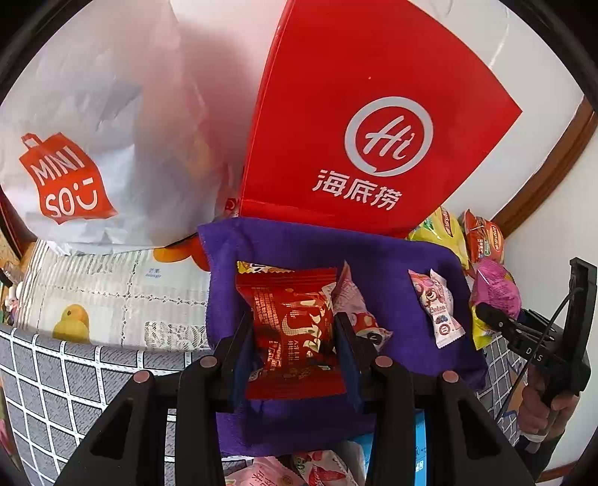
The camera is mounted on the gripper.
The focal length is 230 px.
Of the spot at (x=213, y=346) and the spot at (x=411, y=375), the more distant from the viewpoint is the spot at (x=213, y=346).
The camera sees the spot at (x=334, y=172) at a depth of 0.197 m.
The spot at (x=440, y=253) lies at roughly 0.303 m from the camera.
The spot at (x=238, y=387) has a depth from the camera of 0.072 m.
The range from the camera to the spot at (x=272, y=274) is 0.117 m.
The spot at (x=334, y=172) lies at a distance from the spot at (x=331, y=133) of about 0.042 m.
The spot at (x=331, y=133) lies at roughly 0.161 m from the camera.
The actual distance between the spot at (x=272, y=274) and the spot at (x=213, y=346) is close to 0.078 m.
